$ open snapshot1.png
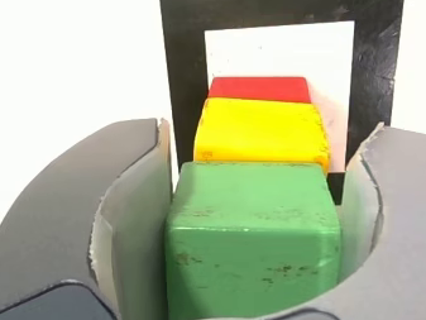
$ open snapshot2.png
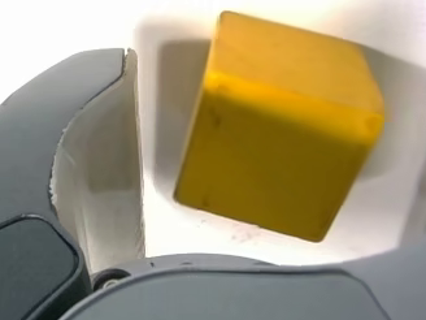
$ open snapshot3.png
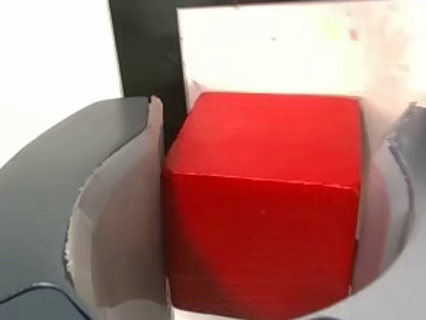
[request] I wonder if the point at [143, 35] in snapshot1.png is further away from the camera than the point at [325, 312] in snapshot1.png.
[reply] Yes.
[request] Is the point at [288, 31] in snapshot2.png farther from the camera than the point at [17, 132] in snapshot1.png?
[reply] No.
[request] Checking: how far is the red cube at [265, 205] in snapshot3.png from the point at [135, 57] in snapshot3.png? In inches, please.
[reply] About 2.3 in.
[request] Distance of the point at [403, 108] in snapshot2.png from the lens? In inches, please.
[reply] About 6.2 in.
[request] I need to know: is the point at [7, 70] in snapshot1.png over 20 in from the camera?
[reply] No.
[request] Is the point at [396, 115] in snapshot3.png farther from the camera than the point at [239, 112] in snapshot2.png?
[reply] Yes.
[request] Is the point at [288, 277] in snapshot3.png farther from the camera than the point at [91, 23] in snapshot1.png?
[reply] No.
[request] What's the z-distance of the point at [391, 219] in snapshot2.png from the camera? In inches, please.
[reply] About 7.2 in.
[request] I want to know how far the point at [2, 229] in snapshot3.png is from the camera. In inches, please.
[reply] About 3.3 in.
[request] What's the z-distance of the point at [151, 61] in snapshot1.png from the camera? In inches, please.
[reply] About 8.7 in.
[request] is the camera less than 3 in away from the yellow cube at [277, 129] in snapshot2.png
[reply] No.
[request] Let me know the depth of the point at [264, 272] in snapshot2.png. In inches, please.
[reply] About 2.5 in.
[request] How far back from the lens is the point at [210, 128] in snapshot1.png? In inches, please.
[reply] About 6.0 in.
